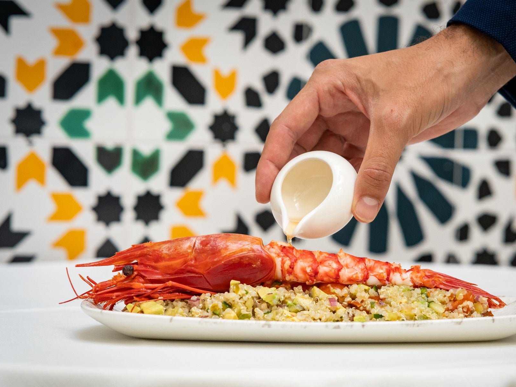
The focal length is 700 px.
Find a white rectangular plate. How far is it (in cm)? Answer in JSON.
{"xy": [328, 332], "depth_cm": 44.1}
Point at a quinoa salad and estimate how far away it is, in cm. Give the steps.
Location: (322, 303)
Endpoints: (125, 308), (486, 303)
Apparent size = √((486 − 125)² + (308 − 303)²) = 361 px
True size ≈ 25.6 cm
Depth = focal length × true size ÷ apparent size = 700 × 25.6 ÷ 361 = 49.6 cm
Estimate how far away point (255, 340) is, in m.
0.45
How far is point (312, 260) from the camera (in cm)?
53.3
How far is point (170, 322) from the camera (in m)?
0.44
